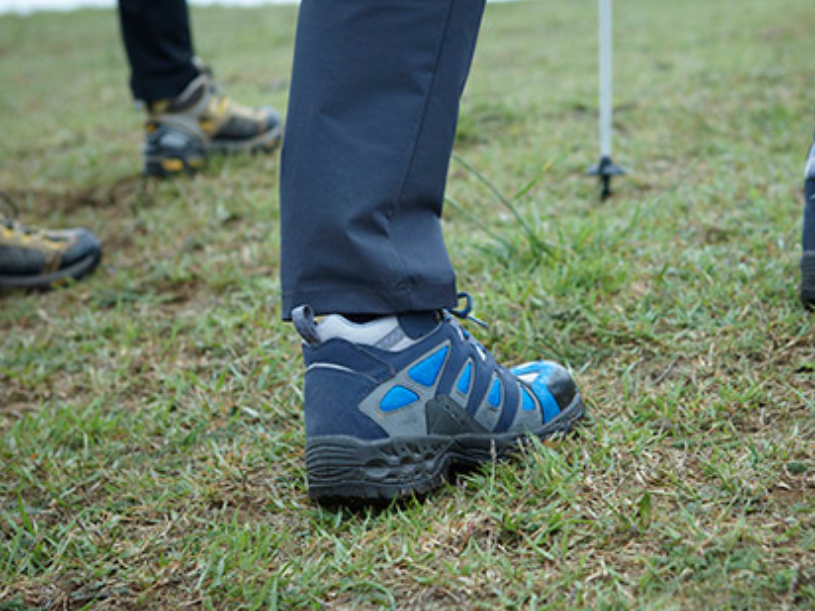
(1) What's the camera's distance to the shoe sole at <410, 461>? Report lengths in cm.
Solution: 92.6 centimeters
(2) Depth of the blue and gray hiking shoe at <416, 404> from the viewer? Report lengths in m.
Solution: 0.918 meters
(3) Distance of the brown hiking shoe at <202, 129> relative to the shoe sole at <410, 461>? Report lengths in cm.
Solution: 121.2 centimeters
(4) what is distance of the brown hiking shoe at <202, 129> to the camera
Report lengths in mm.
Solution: 1981 millimeters
